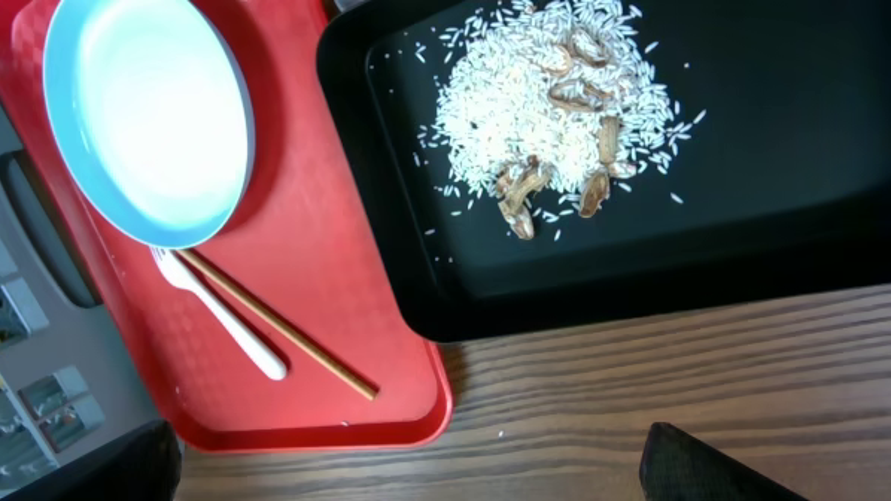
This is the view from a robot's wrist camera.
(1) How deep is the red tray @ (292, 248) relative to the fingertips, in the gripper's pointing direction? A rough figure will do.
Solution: 10 in
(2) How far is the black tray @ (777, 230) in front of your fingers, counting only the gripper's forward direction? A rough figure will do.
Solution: 6 in
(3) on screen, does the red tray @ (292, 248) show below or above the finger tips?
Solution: above
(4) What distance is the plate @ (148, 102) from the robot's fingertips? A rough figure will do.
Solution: 14 in
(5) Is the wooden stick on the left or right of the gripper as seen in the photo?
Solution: left
